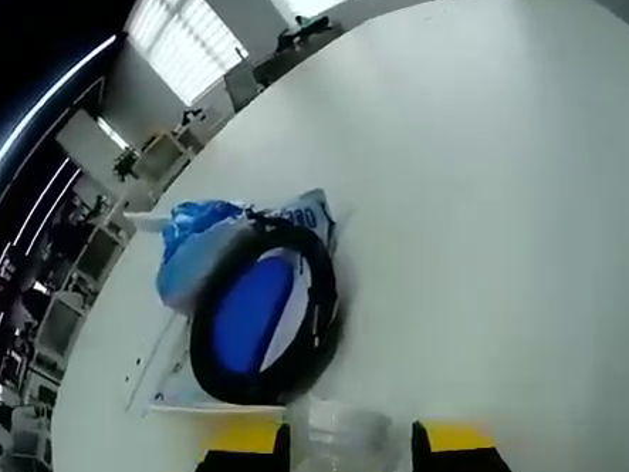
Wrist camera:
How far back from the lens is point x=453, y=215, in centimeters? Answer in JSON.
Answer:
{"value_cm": 18.6}
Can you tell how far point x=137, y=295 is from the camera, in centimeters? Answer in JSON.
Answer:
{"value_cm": 45.3}
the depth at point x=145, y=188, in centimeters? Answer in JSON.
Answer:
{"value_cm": 262.6}
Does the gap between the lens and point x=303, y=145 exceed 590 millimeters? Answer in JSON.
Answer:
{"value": false}
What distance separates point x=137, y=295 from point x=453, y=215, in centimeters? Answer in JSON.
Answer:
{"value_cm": 49.7}
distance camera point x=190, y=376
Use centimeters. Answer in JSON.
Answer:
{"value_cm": 20.7}
